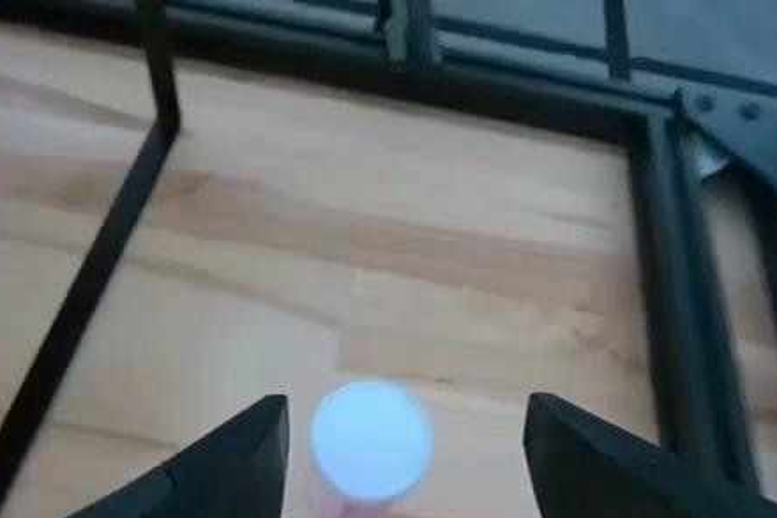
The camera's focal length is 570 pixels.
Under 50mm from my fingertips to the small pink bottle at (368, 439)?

Yes

